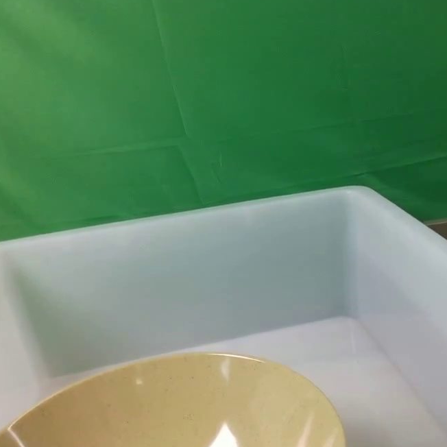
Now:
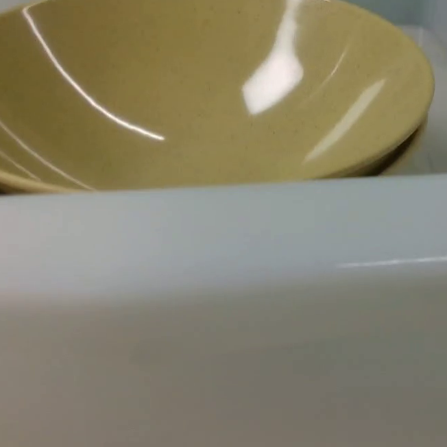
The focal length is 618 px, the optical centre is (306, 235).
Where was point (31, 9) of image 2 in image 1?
[14, 427]
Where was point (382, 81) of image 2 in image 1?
[309, 432]
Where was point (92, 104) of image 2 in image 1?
out of view
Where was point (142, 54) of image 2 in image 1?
[111, 433]
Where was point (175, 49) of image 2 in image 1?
[139, 421]
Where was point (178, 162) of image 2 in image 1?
out of view
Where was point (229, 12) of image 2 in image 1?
[180, 379]
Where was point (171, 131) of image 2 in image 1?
out of view
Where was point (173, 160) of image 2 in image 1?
out of view
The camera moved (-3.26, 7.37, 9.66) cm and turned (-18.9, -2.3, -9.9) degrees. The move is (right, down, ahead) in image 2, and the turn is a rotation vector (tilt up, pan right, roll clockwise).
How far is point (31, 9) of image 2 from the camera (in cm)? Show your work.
In image 1: (14, 427)
Lens distortion: small
With the camera's turn undone = (14, 427) rotated by (18.9, 2.3, 9.9) degrees = (43, 169)
Shift in y = 169 - 9 = 160 px
Pixels from centre = 169 - 235 = -66 px
Depth = (focal length * move down - pixels from centre * move ahead) / shift = (618 * 7.37 - (-66) * 9.66) / 160 = (4554.66 - (-637.56)) / 160 = 5192.22 / 160 = 32.5 cm
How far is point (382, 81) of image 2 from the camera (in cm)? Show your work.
In image 1: (309, 432)
Lens distortion: small
With the camera's turn undone = (309, 432) rotated by (18.9, 2.3, 9.9) degrees = (318, 223)
Shift in y = 223 - 81 = 142 px
Pixels from centre = 223 - 235 = -12 px
Depth = (focal length * move down - pixels from centre * move ahead) / shift = (618 * 7.37 - (-12) * 9.66) / 142 = (4554.66 - (-115.92)) / 142 = 4670.58 / 142 = 32.9 cm
